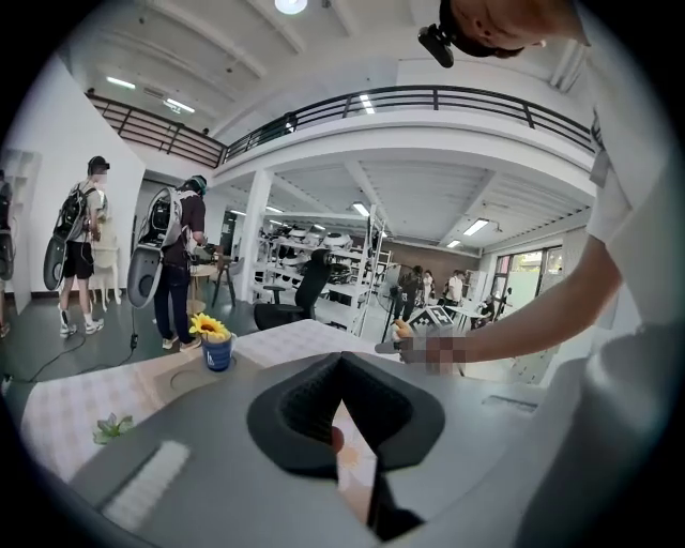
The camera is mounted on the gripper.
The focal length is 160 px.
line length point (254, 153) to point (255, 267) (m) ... 2.10
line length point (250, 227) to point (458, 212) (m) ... 4.21
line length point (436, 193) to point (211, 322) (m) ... 3.47
